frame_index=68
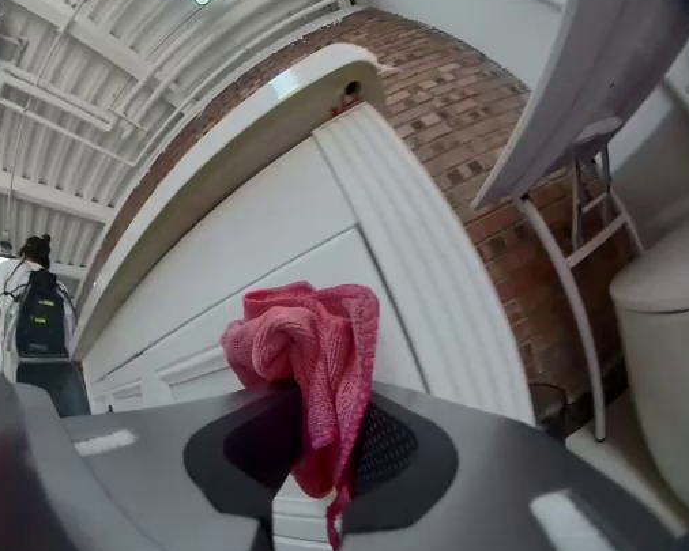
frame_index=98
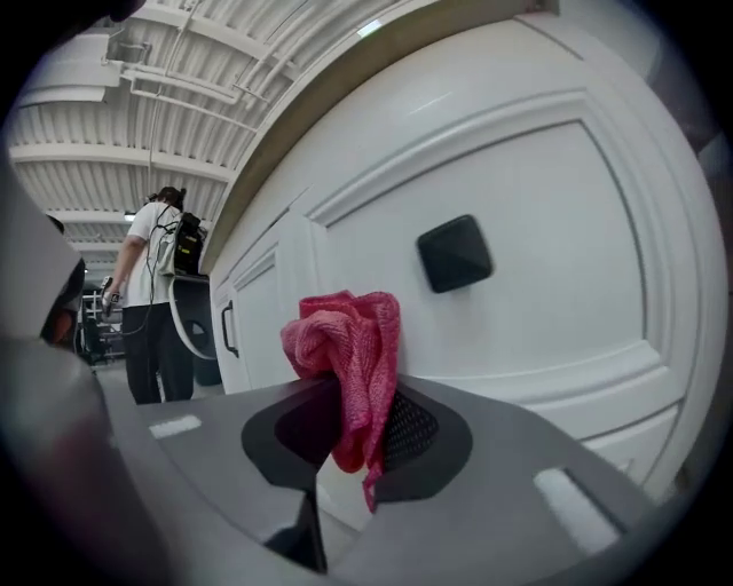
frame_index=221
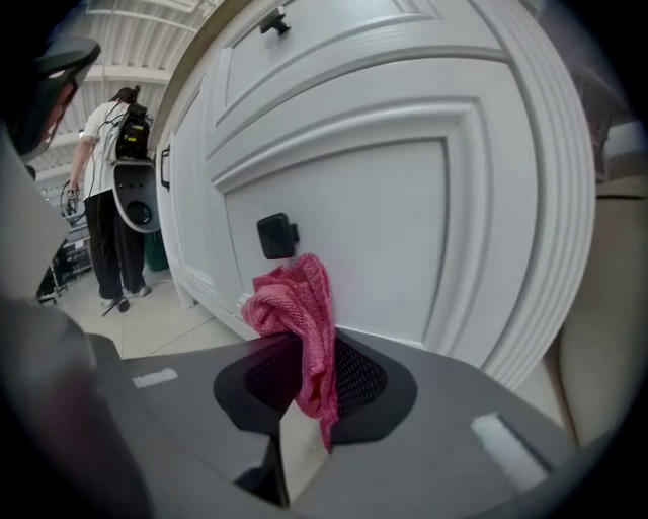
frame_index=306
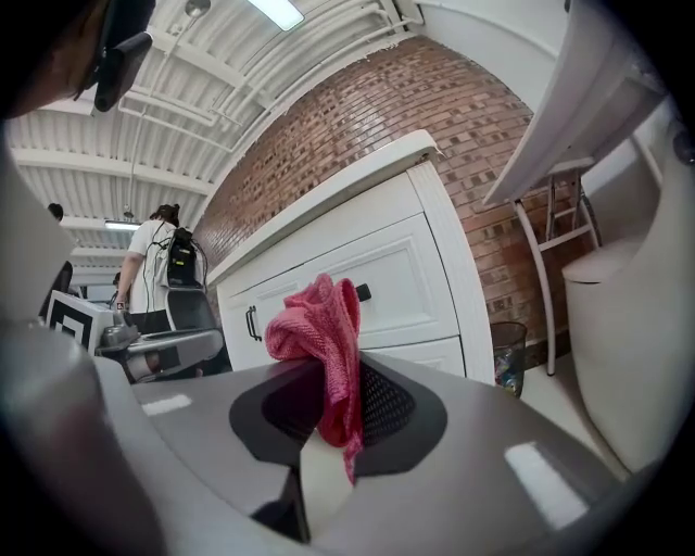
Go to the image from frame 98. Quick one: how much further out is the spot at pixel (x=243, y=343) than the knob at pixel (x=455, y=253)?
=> 23.1 centimeters
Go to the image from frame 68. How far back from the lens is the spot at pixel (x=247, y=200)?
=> 15.9 centimeters
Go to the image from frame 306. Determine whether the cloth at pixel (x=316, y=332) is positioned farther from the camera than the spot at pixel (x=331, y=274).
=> No
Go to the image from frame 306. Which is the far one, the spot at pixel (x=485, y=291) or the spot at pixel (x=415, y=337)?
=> The spot at pixel (x=485, y=291)
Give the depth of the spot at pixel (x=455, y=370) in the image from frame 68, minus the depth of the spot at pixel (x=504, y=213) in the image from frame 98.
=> 2.8 centimeters
